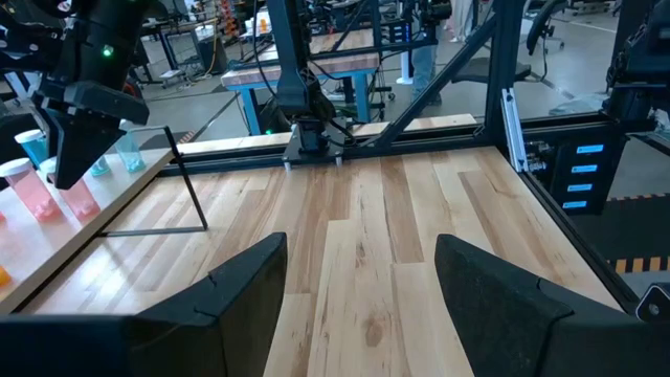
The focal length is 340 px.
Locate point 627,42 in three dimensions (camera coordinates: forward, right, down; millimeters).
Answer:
(574, 497, -255)

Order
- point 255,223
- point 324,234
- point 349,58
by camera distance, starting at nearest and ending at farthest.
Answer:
point 324,234, point 255,223, point 349,58

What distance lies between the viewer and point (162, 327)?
0.04m

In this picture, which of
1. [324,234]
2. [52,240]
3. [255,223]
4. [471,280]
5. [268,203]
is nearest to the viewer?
[471,280]

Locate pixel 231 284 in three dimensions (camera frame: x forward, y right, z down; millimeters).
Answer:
(70, -22, 19)

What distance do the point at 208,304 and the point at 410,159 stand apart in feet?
2.07

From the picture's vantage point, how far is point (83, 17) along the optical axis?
11.32 inches

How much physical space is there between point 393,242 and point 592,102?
296.8 centimetres

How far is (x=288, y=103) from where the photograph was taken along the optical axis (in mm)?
625

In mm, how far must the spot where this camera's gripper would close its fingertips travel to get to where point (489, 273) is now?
41

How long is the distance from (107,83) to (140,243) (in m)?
0.32

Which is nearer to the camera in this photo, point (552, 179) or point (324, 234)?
point (324, 234)

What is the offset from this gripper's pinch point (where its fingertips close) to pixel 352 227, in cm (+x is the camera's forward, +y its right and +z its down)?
(39.9, 1.3, 3.5)

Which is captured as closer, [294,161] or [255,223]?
[255,223]

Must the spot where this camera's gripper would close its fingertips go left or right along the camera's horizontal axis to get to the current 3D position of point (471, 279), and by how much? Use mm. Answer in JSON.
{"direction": "right", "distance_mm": 24}

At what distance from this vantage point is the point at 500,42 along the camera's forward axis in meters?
0.56

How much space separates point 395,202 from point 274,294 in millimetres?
471

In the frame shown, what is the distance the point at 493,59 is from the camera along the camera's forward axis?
23.00 inches

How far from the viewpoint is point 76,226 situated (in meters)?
0.33

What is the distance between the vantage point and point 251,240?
51.5 cm

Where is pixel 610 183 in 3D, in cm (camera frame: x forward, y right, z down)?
(66.9, 54.6, -1.5)

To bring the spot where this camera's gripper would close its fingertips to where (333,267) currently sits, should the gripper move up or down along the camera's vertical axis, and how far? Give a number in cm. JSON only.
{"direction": "down", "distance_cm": 8.0}

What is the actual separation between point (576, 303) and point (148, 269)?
543 millimetres

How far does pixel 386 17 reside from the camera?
176.7 cm

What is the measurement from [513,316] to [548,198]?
0.51 meters

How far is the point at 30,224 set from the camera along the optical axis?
0.35 meters

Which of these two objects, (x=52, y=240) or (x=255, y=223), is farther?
(x=255, y=223)
